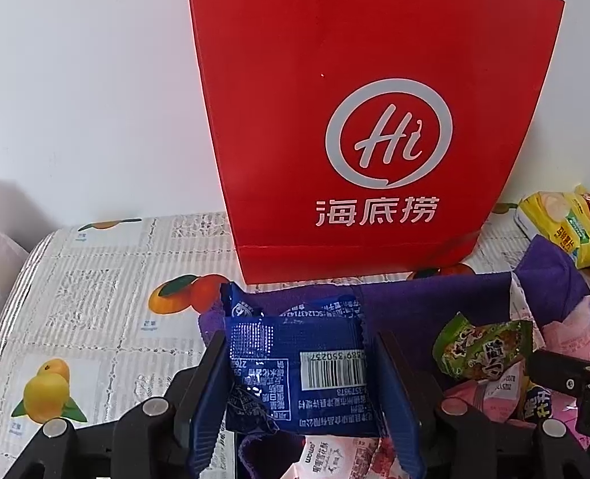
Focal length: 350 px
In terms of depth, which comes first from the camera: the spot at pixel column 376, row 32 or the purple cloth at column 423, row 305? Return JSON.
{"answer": "spot at pixel column 376, row 32"}

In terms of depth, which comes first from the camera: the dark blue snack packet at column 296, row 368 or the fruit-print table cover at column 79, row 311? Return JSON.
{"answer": "dark blue snack packet"}

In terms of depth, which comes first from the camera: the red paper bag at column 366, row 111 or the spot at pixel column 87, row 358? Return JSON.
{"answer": "red paper bag at column 366, row 111"}

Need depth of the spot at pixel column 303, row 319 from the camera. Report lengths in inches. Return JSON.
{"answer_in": 4.3}

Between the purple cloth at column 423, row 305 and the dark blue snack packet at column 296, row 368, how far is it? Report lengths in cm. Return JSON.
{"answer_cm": 20.4}

